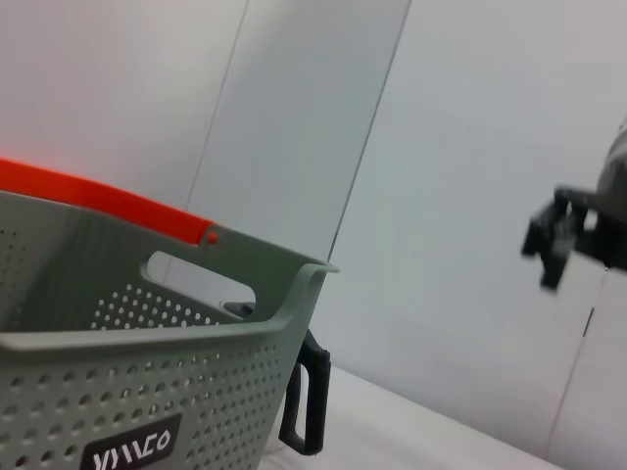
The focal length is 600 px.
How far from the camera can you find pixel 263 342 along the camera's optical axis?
0.335 meters

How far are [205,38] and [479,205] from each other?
0.490 meters

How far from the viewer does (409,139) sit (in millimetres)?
942

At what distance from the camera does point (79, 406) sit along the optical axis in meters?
0.223

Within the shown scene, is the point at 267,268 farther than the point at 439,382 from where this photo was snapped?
No

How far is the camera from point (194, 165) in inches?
24.73

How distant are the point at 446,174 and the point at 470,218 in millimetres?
78

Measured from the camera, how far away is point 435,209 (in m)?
0.917

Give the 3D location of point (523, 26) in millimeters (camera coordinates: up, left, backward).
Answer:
(312, -318, -886)

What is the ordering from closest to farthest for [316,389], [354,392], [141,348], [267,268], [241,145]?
[141,348] < [267,268] < [316,389] < [241,145] < [354,392]

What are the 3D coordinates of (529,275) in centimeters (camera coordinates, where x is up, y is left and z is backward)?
(-5.3, -31.7, -85.7)

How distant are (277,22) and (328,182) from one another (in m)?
0.282

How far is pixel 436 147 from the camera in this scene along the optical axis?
0.924 meters

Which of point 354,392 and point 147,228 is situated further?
point 354,392

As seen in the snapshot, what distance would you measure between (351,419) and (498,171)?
42.4 centimetres

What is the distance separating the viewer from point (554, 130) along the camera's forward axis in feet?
2.817

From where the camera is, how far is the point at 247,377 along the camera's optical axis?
0.331 meters

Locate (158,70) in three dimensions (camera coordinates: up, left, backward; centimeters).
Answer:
(15.3, 13.6, -54.9)

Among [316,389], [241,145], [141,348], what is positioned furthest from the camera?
[241,145]

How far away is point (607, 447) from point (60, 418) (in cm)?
79.3

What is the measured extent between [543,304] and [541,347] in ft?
0.198

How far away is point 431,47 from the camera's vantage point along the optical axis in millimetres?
940
